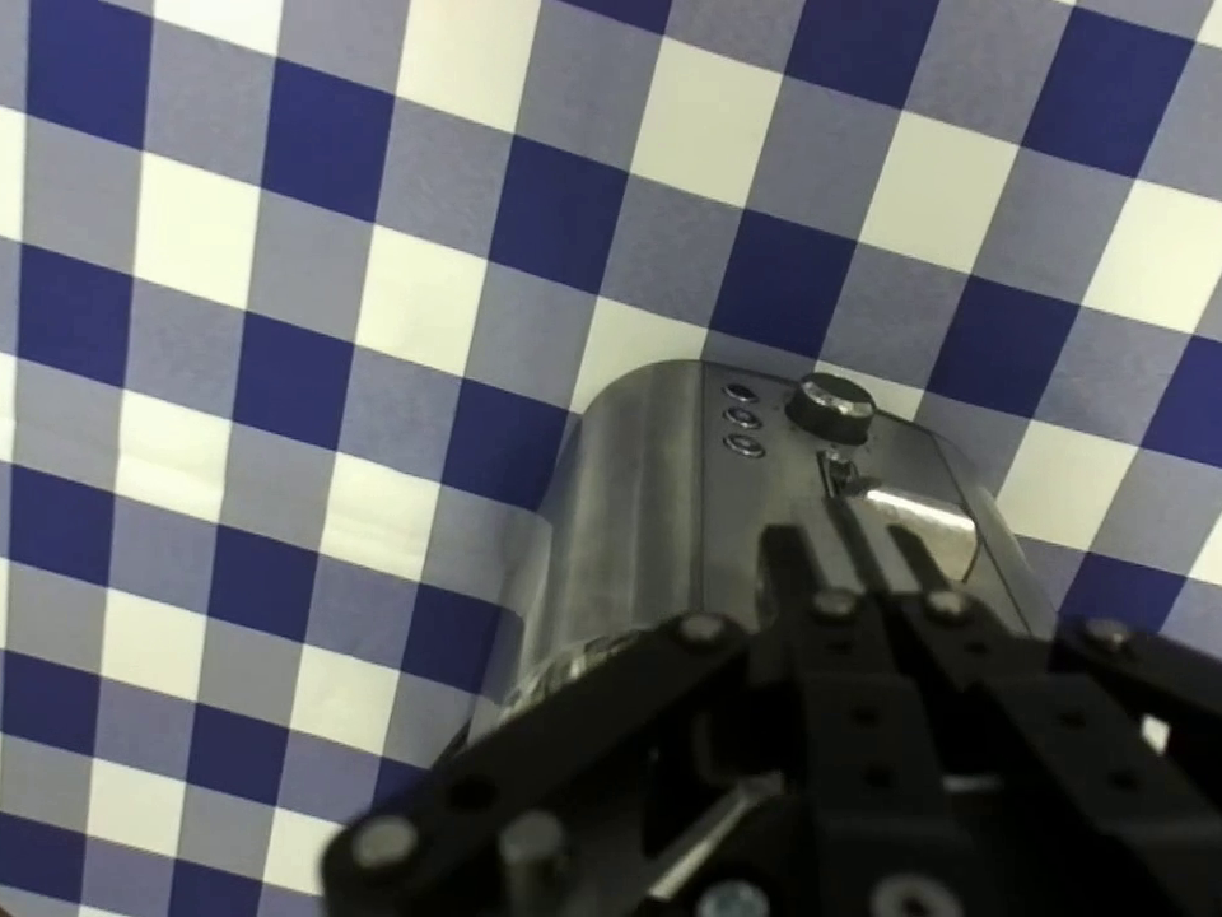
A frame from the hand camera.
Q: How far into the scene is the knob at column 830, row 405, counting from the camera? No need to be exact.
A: 27 centimetres
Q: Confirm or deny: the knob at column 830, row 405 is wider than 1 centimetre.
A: yes
